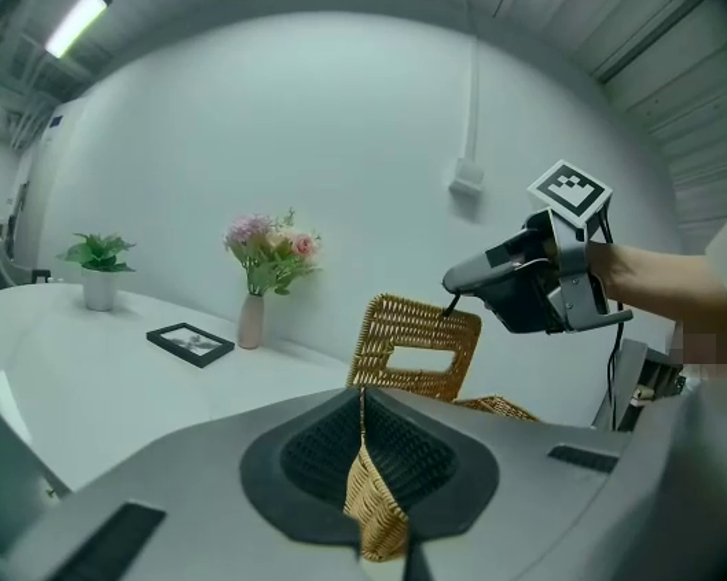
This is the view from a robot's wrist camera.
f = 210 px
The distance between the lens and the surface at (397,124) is 55.4 centimeters.
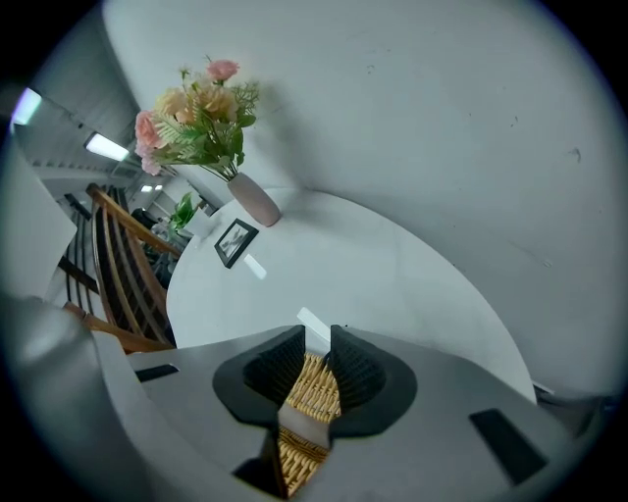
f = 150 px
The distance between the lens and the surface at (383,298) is 15.6 centimeters.
